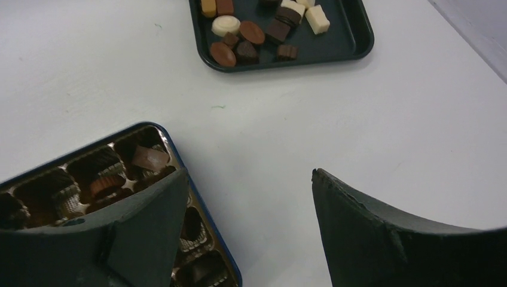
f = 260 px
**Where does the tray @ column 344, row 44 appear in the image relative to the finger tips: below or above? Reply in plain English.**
In the image, the tray @ column 344, row 44 is above the finger tips.

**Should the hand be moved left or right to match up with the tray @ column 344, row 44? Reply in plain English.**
Relative to the end effector, the tray @ column 344, row 44 falls on the right.

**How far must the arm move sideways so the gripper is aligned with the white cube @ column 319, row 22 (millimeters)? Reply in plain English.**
Seen from the wrist camera, the white cube @ column 319, row 22 is offset from the fingertips by 93 mm right.

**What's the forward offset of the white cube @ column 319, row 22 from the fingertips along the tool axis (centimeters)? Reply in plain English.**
Along the gripper's pointing direction, the white cube @ column 319, row 22 lies ahead of the fingertips by 26.9 cm.

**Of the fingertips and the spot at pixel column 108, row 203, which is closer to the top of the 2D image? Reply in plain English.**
The fingertips are nearer the top of the 2D image than the spot at pixel column 108, row 203.

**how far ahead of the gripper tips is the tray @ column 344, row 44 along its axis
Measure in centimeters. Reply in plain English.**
The fingertips would draw level with the tray @ column 344, row 44 after a forward move of 25.8 cm.

